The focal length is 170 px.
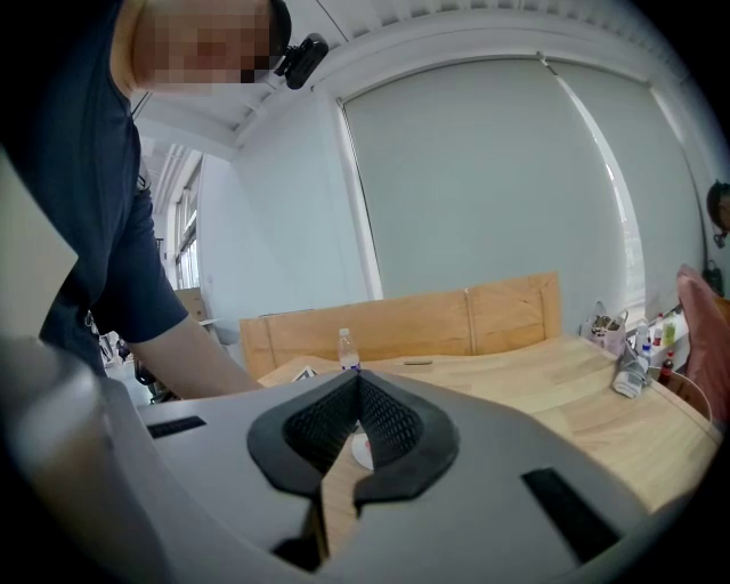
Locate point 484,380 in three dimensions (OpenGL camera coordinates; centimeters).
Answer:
(37.0, -28.6, -43.6)

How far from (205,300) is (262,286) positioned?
1468mm

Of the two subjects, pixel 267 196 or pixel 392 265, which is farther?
pixel 267 196

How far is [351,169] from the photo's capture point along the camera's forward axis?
0.945 m

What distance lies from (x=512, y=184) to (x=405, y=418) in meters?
1.176

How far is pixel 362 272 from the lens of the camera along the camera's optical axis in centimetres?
84.9

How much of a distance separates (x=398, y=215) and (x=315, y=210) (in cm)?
49.6

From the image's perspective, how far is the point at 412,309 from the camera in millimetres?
727

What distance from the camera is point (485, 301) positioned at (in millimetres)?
613

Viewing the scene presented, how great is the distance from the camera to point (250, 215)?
1.236 metres

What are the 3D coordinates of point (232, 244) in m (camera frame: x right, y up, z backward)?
(-1.279, 0.424, -1.395)

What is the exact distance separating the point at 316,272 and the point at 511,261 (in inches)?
43.11

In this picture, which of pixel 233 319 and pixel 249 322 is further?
pixel 233 319

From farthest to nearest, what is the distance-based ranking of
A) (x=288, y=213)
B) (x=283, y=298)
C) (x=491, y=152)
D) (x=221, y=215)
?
(x=221, y=215), (x=283, y=298), (x=288, y=213), (x=491, y=152)

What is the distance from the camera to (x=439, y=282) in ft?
2.937

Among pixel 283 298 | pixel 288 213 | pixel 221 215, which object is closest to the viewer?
pixel 288 213

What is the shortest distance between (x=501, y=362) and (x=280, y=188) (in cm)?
158.8

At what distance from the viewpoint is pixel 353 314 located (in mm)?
839

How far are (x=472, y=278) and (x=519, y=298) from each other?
29.3 centimetres

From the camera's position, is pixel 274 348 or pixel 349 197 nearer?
pixel 349 197

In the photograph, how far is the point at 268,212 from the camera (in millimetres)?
1139

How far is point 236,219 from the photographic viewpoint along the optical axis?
4.380ft

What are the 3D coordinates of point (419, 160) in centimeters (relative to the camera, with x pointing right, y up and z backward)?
(31.8, 75.5, -85.1)
